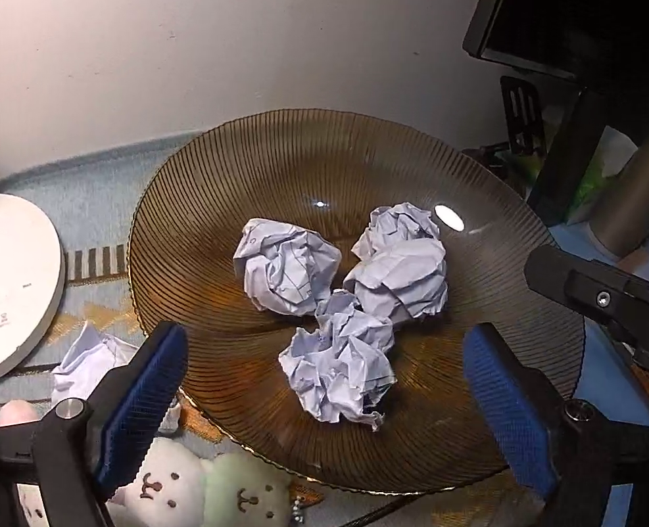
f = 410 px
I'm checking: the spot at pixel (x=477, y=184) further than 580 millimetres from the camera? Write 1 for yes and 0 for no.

0

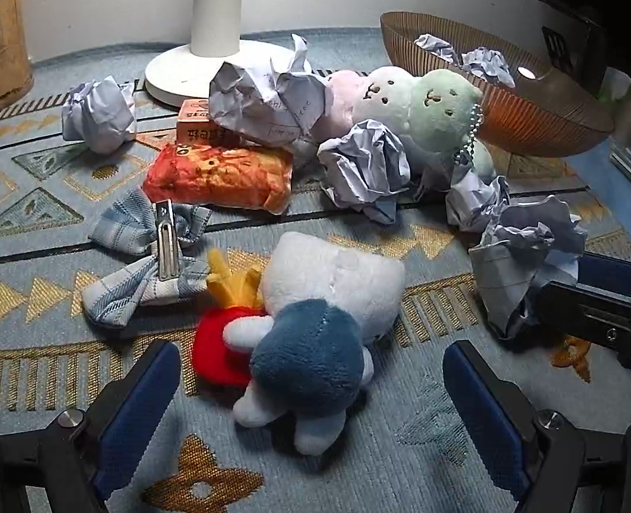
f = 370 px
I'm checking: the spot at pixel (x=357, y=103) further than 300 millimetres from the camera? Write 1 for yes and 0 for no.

0

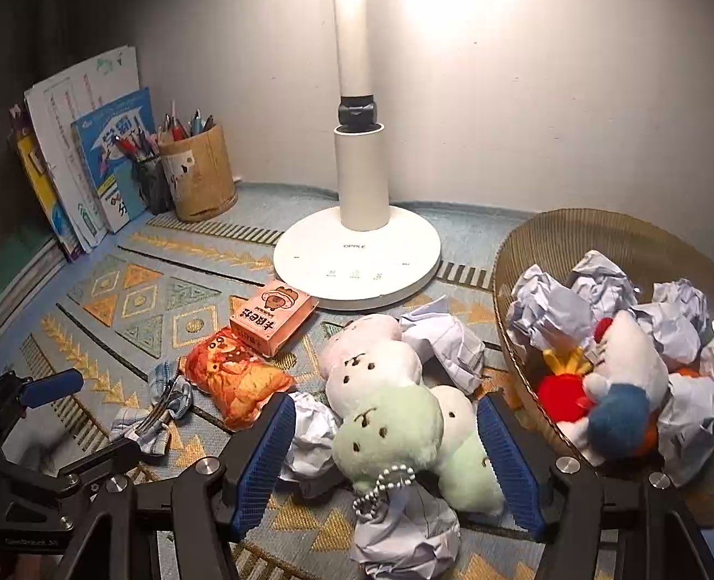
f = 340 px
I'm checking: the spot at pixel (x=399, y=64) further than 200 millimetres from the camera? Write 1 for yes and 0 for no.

1

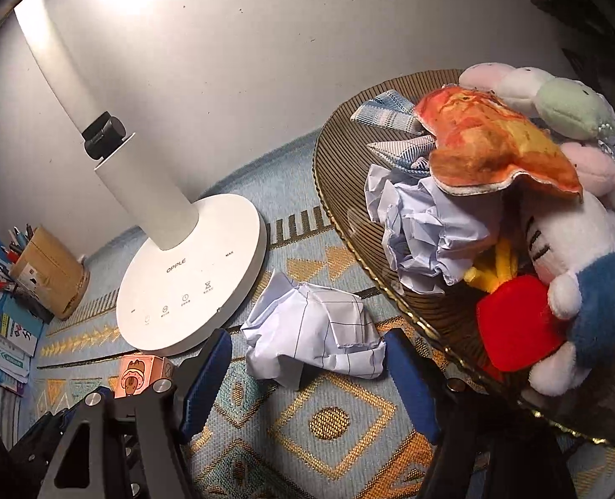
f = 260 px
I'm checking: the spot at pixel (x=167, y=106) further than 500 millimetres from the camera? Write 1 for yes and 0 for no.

0

